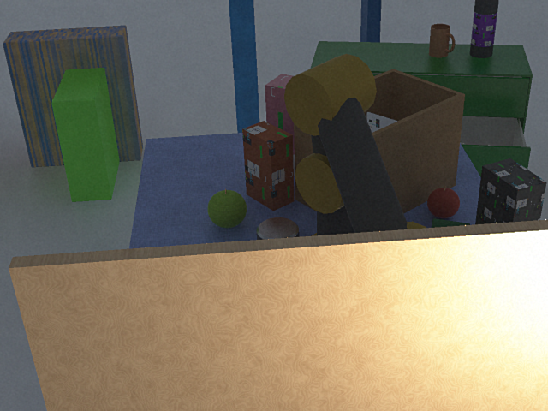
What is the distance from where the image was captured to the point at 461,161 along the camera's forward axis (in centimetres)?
180.9

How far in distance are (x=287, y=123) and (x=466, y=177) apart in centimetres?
42.5

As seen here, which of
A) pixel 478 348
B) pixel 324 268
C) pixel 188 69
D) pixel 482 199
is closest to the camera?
pixel 324 268

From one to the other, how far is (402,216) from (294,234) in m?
0.356

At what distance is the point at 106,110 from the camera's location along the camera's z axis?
333.6 cm

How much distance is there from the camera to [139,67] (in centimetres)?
462.7

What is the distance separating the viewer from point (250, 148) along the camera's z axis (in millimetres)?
1631

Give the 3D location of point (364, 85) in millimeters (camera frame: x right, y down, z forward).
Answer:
(152, -202, 1292)

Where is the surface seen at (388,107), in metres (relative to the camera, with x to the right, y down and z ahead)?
(0.261, -0.224, 1.758)

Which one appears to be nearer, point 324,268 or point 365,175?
point 324,268

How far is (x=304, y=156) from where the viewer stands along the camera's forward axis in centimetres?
160.4

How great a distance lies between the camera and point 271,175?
1607 millimetres

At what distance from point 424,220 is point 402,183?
94 mm

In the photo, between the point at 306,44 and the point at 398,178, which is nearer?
the point at 398,178

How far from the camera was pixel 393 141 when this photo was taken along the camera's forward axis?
59.15 inches

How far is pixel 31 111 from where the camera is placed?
344.4 centimetres

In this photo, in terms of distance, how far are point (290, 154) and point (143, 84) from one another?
2950mm
